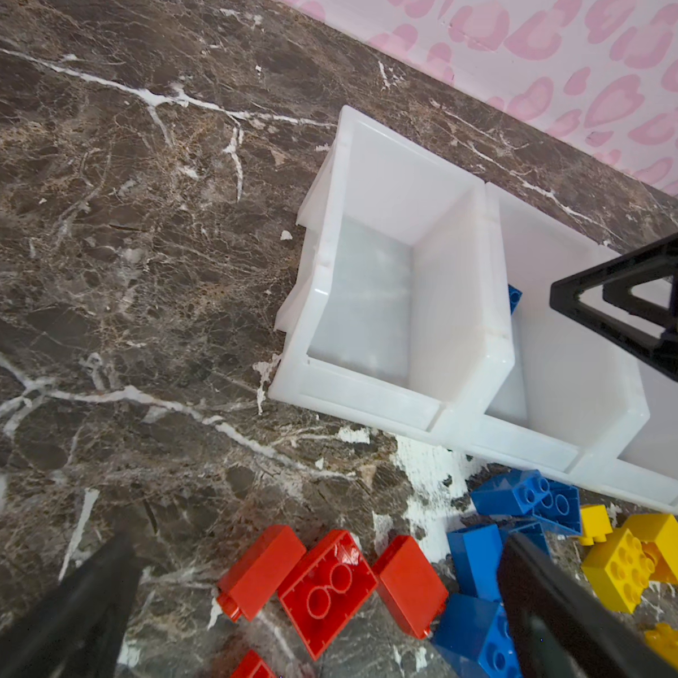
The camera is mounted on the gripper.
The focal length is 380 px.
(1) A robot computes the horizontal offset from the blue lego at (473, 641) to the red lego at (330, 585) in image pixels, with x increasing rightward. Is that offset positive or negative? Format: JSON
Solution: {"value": "negative"}
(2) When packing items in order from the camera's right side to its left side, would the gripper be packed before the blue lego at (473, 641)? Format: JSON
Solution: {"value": "no"}
